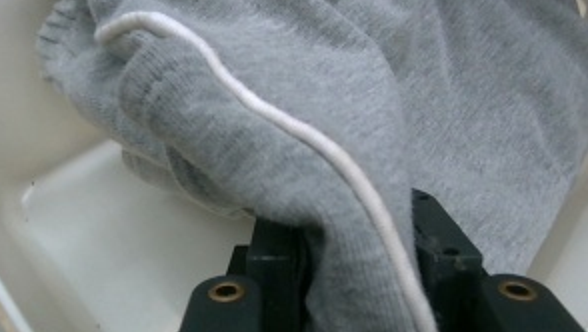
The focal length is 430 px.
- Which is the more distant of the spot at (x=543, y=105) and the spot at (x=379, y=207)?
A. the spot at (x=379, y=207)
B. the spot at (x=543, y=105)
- B. the spot at (x=543, y=105)
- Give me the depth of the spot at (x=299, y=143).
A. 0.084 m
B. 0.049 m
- A. 0.084 m
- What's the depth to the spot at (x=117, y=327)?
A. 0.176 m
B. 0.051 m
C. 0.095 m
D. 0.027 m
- A. 0.176 m
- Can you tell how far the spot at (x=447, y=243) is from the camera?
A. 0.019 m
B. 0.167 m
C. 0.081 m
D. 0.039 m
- C. 0.081 m
